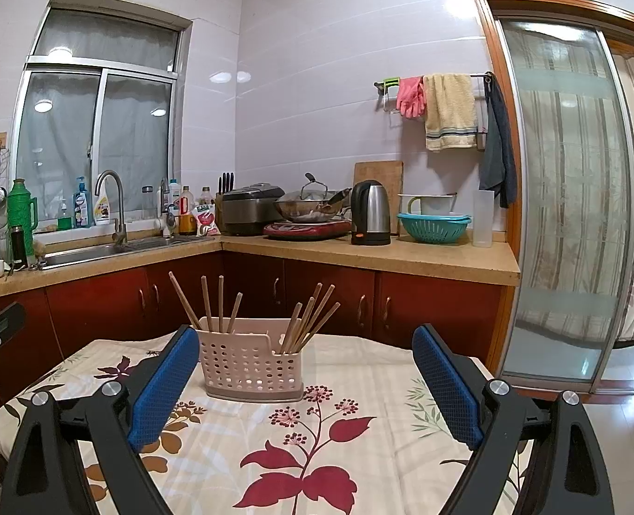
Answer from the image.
* **distant one of the point at (x=304, y=164), the point at (x=396, y=92):** The point at (x=304, y=164).
* **the point at (x=108, y=240) depth estimate:** 4.0 feet.
* **the point at (x=353, y=141) compared to the point at (x=491, y=83), nearer:** The point at (x=491, y=83).
* **the point at (x=252, y=200) vs the point at (x=404, y=465) nearer:** The point at (x=404, y=465).
* **Euclidean the point at (x=491, y=83)–the point at (x=404, y=465):** 4.4 feet.
* **dist the point at (x=108, y=240) to the point at (x=304, y=164):** 3.9 feet.
